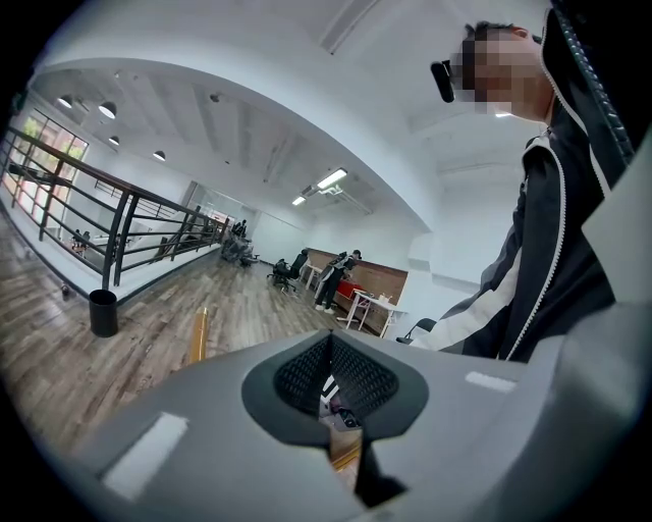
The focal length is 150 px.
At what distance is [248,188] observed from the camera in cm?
535.9

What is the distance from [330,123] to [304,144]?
7.907 feet

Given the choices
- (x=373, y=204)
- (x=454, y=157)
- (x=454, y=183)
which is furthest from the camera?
(x=373, y=204)

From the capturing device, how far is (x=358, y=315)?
3.284 metres

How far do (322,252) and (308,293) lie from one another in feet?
5.534

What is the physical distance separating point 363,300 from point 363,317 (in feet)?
1.161

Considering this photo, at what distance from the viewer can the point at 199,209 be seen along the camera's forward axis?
4.942 meters

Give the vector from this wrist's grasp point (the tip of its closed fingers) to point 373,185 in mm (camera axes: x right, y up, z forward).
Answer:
(565, 944, 1687)

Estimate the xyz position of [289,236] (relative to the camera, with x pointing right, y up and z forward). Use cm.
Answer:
(-150.9, 77.8, 595.9)

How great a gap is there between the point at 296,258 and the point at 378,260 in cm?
216.2

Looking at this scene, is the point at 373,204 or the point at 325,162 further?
the point at 373,204

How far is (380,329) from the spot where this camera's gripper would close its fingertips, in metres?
3.216

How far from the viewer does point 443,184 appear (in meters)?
2.323

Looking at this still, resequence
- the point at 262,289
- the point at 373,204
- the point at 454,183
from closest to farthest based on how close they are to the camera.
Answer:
the point at 454,183
the point at 262,289
the point at 373,204

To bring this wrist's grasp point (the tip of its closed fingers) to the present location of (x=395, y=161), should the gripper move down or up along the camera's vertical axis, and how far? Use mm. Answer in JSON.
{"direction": "up", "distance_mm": 1257}

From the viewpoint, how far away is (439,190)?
7.455 ft

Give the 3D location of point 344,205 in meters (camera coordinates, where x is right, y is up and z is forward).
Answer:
(0.586, 1.738, 5.148)

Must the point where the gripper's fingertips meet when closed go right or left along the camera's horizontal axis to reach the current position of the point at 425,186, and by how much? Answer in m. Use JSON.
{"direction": "right", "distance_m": 1.513}

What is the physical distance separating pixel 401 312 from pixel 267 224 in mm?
5305

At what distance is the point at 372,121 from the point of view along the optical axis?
1.467m

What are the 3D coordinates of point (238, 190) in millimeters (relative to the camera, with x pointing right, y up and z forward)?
(-3461, 2550, 5229)

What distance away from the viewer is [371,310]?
313.6 cm

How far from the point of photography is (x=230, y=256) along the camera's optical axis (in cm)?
406.8

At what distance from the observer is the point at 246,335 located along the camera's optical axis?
140.3cm

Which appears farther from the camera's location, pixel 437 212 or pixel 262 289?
pixel 262 289

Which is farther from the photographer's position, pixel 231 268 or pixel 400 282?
pixel 231 268

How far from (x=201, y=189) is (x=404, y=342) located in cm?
790.6
